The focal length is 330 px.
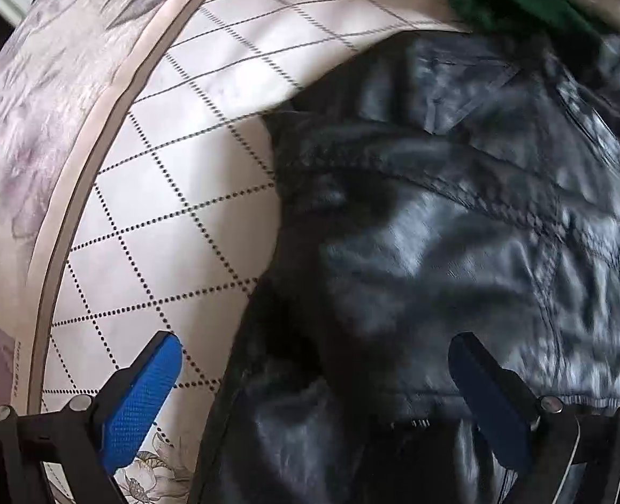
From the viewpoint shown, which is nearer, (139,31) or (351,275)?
(351,275)

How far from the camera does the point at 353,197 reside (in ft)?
0.566

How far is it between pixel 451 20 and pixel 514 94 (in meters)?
0.101

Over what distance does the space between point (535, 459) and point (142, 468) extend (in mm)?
263

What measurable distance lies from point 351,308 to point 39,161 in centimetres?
35.0

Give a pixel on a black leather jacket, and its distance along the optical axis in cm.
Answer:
[469, 223], 15.9 cm

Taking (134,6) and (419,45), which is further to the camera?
(134,6)

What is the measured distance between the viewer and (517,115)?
6.68 inches

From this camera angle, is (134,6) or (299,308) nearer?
(299,308)

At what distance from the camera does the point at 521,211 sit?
0.153 metres

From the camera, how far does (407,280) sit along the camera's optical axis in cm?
15.6

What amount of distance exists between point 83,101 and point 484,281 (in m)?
0.384

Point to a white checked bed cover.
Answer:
[201,88]

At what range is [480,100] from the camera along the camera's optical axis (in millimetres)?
175

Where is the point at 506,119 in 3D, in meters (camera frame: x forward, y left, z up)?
(0.171, -0.125, 0.083)

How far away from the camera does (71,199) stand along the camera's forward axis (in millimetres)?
239

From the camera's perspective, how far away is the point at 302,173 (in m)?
0.188

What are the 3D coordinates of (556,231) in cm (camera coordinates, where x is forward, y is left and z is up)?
(14.7, -13.8, 1.0)

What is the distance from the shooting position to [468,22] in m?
0.206
